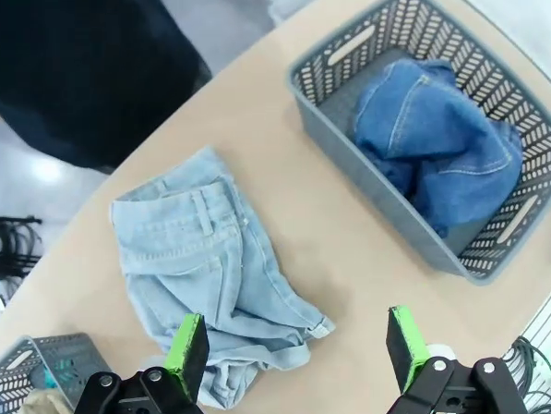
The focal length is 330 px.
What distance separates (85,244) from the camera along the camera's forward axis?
1.522 feet

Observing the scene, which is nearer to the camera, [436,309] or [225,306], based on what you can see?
[225,306]

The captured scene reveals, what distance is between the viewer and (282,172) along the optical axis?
440 millimetres

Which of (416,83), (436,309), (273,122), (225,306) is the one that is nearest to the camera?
(416,83)

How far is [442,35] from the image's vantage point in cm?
35.0

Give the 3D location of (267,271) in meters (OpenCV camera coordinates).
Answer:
(-0.010, 0.077, 0.399)

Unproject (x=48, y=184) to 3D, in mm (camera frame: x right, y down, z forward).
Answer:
(-1208, -119, 1492)

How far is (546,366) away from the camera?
18.23 inches

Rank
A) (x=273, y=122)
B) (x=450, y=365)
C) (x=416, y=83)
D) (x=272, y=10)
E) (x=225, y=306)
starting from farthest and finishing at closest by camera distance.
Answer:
(x=272, y=10) → (x=273, y=122) → (x=225, y=306) → (x=416, y=83) → (x=450, y=365)

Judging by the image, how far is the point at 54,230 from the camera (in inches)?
57.08

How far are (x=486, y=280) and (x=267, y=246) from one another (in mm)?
255

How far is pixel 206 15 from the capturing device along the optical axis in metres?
1.522

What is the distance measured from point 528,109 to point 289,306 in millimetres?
374

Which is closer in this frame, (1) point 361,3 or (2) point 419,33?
(2) point 419,33

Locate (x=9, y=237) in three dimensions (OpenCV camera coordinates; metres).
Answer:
(-1.533, 0.179, 1.488)

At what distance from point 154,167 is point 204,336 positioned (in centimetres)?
37.9

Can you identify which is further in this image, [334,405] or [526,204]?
[334,405]

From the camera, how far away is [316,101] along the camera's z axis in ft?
1.418

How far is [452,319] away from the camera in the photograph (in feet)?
1.270

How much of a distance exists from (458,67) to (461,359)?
1.294ft

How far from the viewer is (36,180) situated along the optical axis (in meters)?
1.509

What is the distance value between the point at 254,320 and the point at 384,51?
0.411 m

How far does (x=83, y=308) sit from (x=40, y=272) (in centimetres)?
11.6
